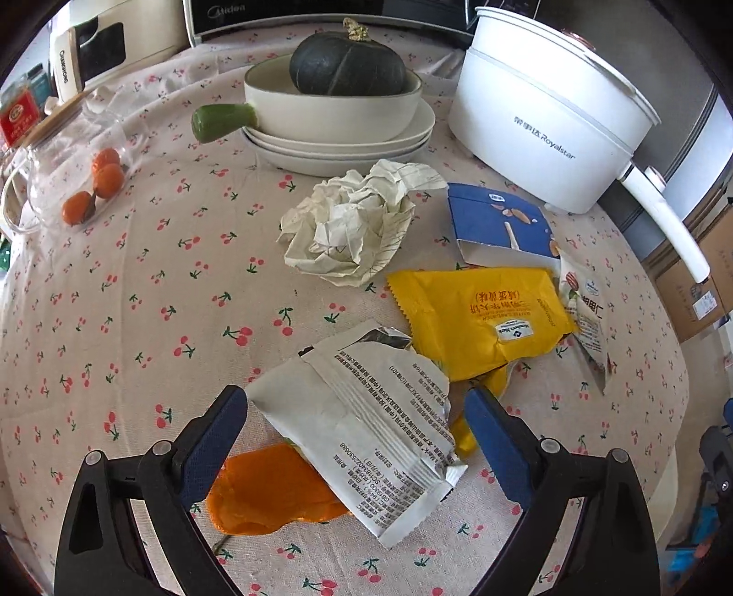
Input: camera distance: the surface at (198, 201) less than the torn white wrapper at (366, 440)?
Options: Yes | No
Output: No
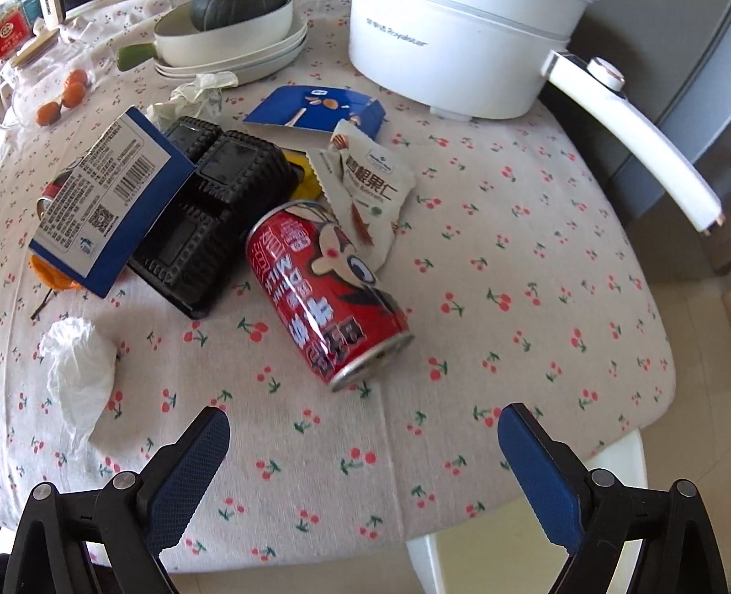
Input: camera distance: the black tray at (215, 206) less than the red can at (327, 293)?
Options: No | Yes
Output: No
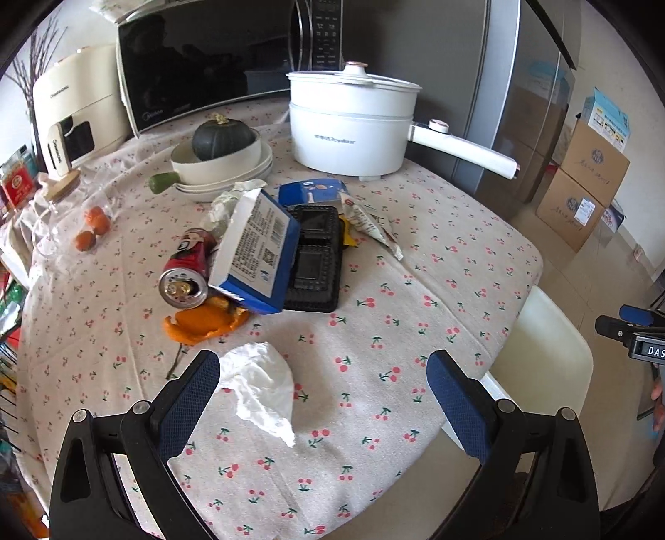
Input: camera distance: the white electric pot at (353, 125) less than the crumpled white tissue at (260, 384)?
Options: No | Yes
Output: No
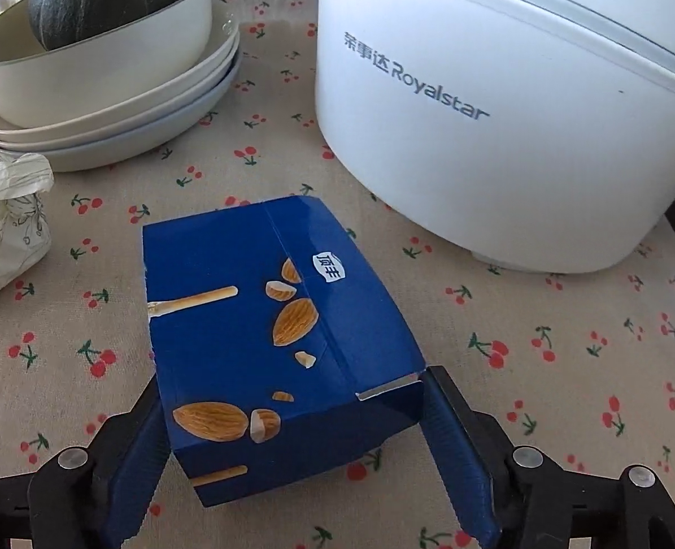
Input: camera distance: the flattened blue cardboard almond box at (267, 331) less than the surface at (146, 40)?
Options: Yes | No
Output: Yes
